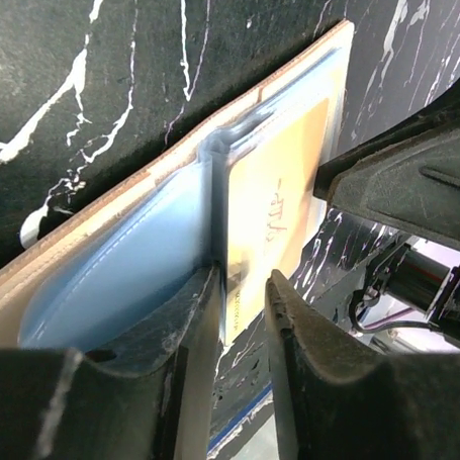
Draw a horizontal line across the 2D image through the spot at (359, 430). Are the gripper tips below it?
No.
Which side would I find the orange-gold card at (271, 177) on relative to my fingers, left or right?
I'd say right.
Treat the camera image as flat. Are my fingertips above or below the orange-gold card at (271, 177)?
The fingertips appear below the orange-gold card at (271, 177) in the camera image.
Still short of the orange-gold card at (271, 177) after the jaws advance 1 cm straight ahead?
Yes
